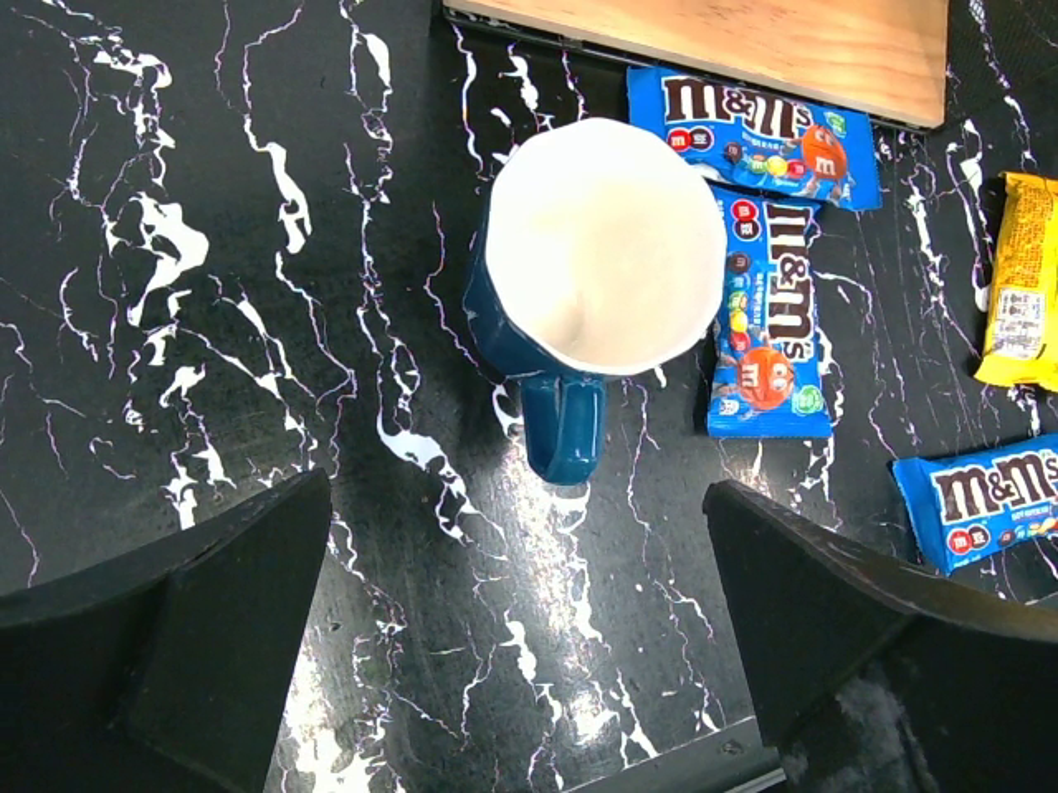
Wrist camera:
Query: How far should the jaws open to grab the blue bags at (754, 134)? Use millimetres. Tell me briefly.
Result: A grasp on the blue bags at (754, 134) requires a jaw opening of about 51 mm.
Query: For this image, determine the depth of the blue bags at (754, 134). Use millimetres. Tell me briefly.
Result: In camera coordinates, the blue bags at (754, 134) has a depth of 326 mm.
